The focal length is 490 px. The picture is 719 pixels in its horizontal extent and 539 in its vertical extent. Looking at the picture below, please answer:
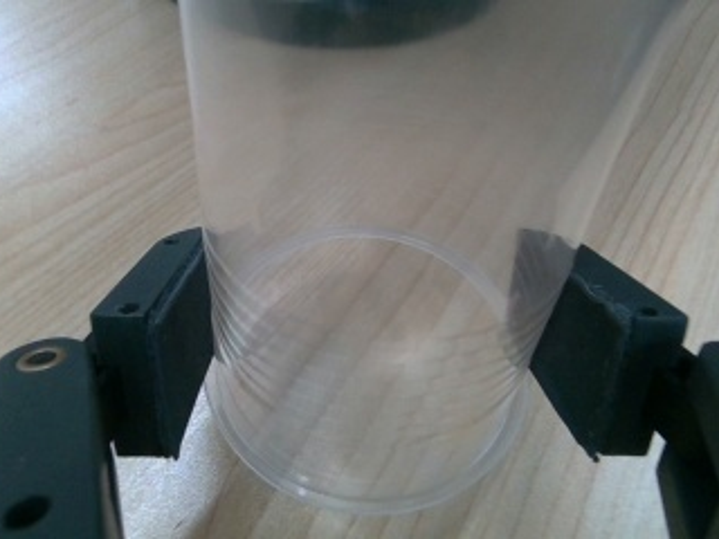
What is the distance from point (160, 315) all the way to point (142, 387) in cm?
1.1

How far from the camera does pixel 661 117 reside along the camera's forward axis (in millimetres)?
194

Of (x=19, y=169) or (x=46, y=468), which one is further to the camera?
(x=19, y=169)

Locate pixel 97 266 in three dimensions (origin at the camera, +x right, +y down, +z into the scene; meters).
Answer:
(-0.076, -0.001, 0.137)

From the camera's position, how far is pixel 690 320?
150 millimetres

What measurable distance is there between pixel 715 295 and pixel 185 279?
0.518 feet

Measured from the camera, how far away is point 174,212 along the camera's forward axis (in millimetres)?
148

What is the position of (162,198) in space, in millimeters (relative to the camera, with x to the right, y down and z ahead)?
(-62, -22, 150)

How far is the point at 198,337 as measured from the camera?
0.088 meters

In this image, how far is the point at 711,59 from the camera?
0.216 meters

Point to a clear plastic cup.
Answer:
(365, 279)

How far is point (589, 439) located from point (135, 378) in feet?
0.243

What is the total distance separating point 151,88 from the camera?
172 mm

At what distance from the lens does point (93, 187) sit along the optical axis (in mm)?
149

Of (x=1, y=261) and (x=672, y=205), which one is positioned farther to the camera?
(x=672, y=205)

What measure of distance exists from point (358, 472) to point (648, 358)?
0.183ft

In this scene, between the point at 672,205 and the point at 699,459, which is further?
the point at 672,205

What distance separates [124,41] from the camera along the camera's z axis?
183mm
